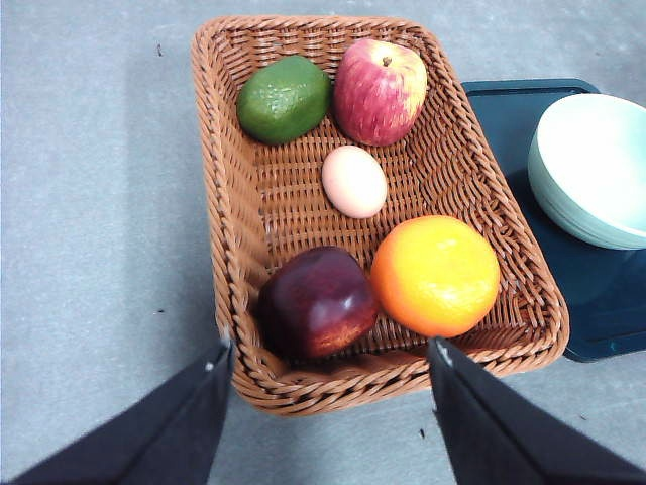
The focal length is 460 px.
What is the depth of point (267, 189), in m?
0.345
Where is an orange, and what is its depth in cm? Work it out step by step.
Location: (436, 272)
Opposite edges: (379, 247), (493, 303)
Apparent size = √((493 − 379)² + (303 − 247)²) = 127 px
Actual size ≈ 7.4 cm
Distance = focal length × actual size / apparent size = 460 × 7.4 / 127 = 26.8 cm
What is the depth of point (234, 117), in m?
0.346
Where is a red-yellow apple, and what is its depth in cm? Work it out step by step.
Location: (380, 85)
Opposite edges: (369, 143), (389, 42)
Apparent size = √((389 − 369)² + (143 − 42)²) = 103 px
Actual size ≈ 7.5 cm
Distance = focal length × actual size / apparent size = 460 × 7.5 / 103 = 33.5 cm
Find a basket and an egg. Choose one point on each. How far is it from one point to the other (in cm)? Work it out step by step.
Basket: pixel (270, 209), depth ≈ 33.8 cm
Egg: pixel (355, 186), depth ≈ 31.7 cm
Gap in the image plane ≈ 6.4 cm
Depth gap = 33.8 − 31.7 = 2.1 cm
Straight-line distance = √(gap in the image plane² + depth gap²) = √(6.4² + 2.1²) = 6.7 cm
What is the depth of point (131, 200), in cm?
33.8
